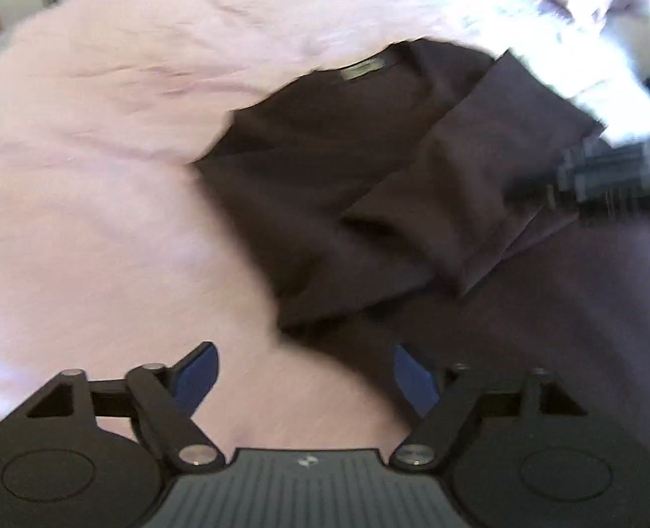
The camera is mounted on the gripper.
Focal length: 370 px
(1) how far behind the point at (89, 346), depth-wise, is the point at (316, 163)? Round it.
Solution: Around 9cm
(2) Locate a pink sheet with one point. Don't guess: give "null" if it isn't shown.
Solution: (81, 180)
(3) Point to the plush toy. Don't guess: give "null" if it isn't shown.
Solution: null
